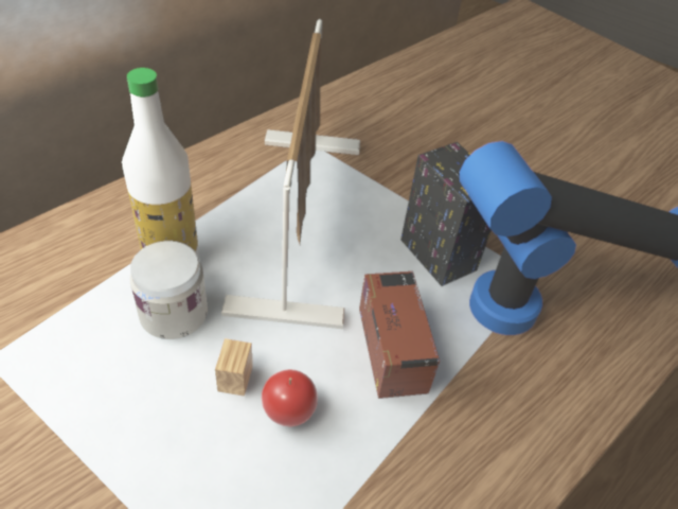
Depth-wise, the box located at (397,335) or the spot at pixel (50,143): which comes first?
The box located at (397,335)
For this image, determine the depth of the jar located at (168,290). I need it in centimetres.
76.4 cm
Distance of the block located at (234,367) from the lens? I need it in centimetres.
75.4 cm
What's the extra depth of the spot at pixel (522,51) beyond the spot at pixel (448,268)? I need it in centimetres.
49.2 cm
